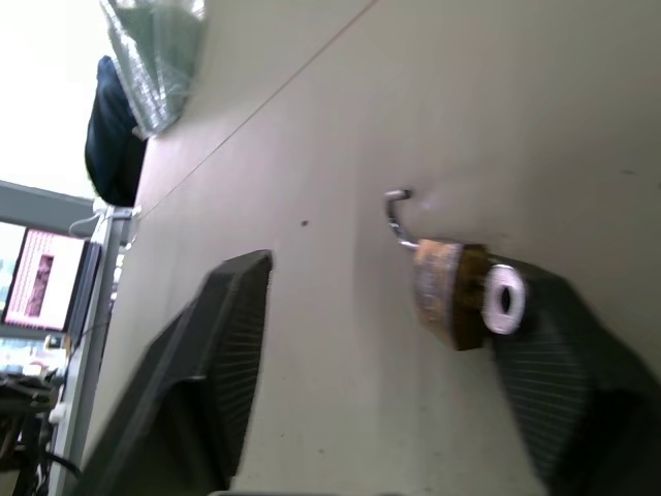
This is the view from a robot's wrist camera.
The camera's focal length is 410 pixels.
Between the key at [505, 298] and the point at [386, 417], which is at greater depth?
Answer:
The more distant is the point at [386, 417].
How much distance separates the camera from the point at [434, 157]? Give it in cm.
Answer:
Its depth is about 12.0 centimeters.
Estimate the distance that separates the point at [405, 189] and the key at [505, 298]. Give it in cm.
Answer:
5.5 centimeters
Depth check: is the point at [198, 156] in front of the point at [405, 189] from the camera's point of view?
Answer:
no
